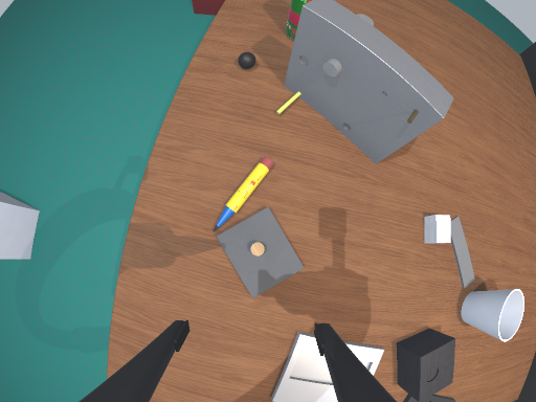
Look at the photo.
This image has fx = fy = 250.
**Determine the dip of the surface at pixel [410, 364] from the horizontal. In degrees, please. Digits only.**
90

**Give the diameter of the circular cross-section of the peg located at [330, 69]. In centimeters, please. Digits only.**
2.0

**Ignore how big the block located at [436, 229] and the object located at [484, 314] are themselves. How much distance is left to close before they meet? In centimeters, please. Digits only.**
12.5

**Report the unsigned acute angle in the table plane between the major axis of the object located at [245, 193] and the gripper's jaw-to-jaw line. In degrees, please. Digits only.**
53

